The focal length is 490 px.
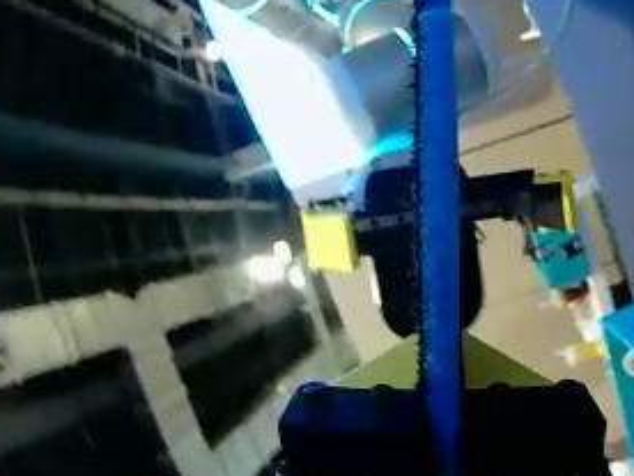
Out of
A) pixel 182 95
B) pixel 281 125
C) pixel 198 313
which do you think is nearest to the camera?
pixel 281 125

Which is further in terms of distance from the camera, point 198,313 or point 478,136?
point 198,313

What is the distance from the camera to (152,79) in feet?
17.198

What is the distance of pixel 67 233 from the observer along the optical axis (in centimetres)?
392.7

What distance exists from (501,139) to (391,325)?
6.993 ft

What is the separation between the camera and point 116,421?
385.4cm

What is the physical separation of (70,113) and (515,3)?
13.083ft

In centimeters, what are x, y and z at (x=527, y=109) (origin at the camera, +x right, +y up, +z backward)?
(98.8, 60.3, -209.1)

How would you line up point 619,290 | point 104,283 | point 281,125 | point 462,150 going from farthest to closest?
1. point 104,283
2. point 462,150
3. point 281,125
4. point 619,290

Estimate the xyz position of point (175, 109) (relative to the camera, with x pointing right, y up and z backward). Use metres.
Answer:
(-1.752, 1.446, -5.560)

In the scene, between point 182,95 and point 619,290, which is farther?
point 182,95

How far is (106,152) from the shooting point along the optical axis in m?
4.507

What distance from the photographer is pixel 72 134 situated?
412.6cm

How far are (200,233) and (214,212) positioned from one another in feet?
1.396

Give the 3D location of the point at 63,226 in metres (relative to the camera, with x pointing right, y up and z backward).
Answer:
(-2.268, -0.003, -3.895)

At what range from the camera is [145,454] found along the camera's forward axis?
402.5 cm

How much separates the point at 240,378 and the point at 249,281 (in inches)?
49.95

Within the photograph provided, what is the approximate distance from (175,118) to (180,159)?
1.656 feet

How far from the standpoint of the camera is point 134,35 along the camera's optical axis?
5026 mm

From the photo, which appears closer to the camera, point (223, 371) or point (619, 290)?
point (619, 290)

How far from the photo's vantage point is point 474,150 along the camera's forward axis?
2236mm

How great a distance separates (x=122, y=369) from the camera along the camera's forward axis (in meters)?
4.130

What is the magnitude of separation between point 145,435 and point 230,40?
3.688 meters
